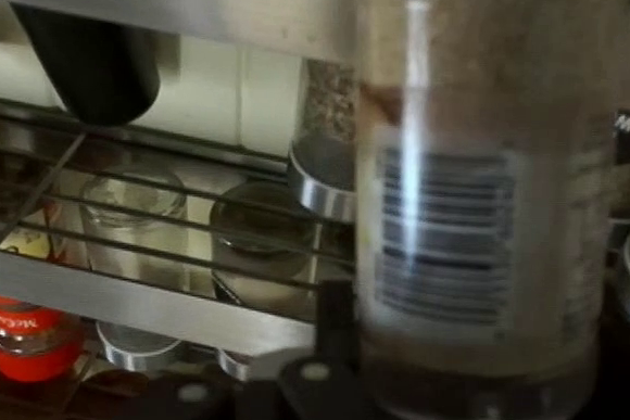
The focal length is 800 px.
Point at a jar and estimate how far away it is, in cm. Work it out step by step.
Position in the image: (490, 167)
Opposite edges: (355, 162), (609, 170)
Size in the image = √((609 - 355)² + (170 - 162)²) = 254 px
True size ≈ 3.9 cm
Distance from the camera = focal length · true size / size in the image = 800 · 3.9 / 254 = 12.3 cm
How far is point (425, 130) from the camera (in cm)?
11.6
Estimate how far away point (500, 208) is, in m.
0.12
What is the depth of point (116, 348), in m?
0.36
